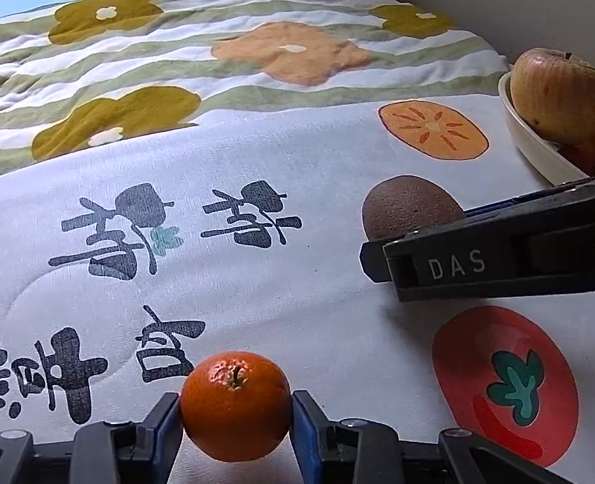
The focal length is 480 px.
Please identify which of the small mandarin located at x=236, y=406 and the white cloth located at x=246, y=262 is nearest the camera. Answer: the small mandarin
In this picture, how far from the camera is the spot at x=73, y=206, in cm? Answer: approx. 24.4 centimeters
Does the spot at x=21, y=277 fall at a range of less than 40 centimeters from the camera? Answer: yes
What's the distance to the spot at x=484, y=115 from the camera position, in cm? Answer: approx. 36.4 centimeters
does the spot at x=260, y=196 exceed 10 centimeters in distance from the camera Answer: yes
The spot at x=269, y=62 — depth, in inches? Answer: approx. 30.8 inches
